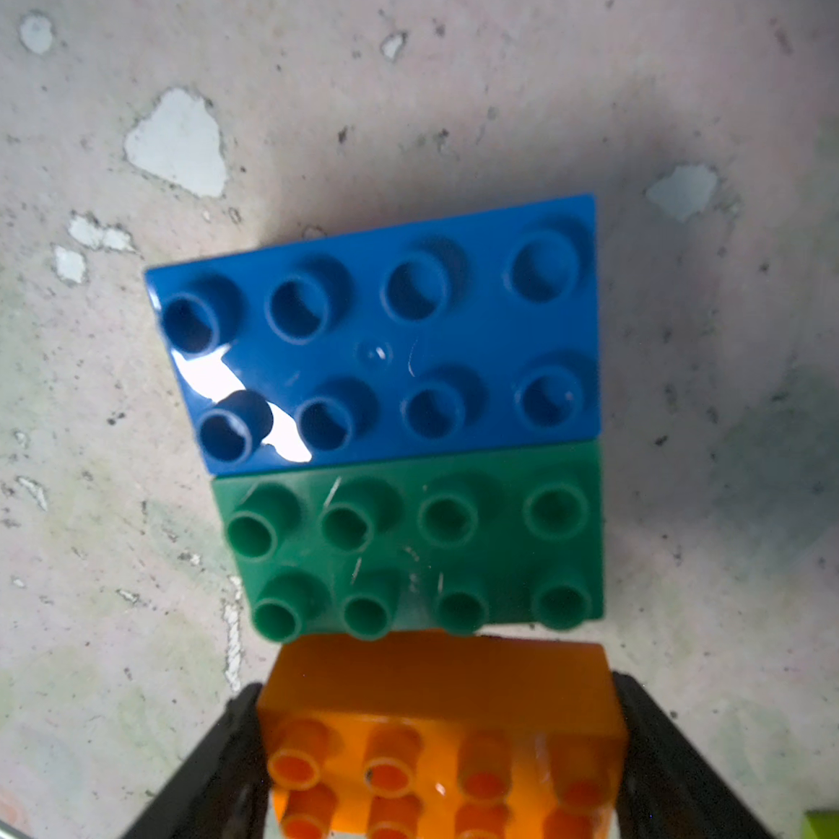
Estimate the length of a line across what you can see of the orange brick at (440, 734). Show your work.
Physical size ≈ 6.1 cm
Edges: (262, 734), (628, 734)
Apparent size = 628 - 262 = 366 px
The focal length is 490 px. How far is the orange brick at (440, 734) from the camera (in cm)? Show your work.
Distance from the camera = focal length * physical size / apparent size = 490 * 6.1 / 366 = 8.2 cm
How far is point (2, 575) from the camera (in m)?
0.147
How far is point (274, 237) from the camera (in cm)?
10.6
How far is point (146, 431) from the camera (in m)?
0.125
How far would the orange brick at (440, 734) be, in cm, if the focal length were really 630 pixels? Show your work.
Distance from the camera = focal length * physical size / apparent size = 630 * 6.1 / 366 = 10.5 cm
